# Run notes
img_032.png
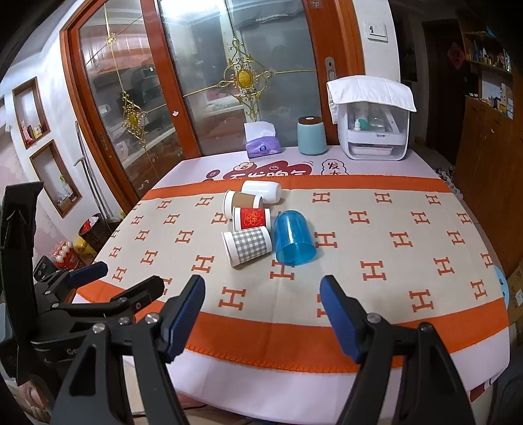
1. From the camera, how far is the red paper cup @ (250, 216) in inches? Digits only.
16.3
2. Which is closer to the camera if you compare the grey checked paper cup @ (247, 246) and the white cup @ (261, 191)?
grey checked paper cup
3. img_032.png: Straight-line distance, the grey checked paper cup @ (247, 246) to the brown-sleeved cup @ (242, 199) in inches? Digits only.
5.6
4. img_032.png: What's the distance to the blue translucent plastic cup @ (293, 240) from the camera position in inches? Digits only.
13.4
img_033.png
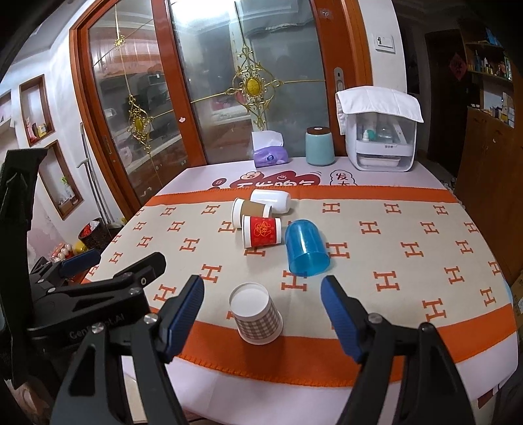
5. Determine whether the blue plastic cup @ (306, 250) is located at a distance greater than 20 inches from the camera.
no
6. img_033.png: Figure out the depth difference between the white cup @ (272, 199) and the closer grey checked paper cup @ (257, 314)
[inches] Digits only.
10.1
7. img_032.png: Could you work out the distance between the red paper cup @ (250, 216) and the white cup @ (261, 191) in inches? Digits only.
4.2
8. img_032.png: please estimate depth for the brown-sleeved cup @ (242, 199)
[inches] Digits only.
18.3
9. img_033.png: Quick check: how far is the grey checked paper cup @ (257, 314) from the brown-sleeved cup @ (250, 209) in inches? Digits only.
10.5
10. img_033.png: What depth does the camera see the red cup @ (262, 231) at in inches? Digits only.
15.6
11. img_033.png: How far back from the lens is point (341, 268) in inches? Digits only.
13.8
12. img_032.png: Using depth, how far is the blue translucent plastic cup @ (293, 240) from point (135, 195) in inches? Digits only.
54.8
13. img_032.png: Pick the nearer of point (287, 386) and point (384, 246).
point (287, 386)
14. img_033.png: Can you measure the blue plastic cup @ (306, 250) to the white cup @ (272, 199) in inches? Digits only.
7.8
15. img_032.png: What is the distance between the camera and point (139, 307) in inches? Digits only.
4.6
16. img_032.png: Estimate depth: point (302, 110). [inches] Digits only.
28.8
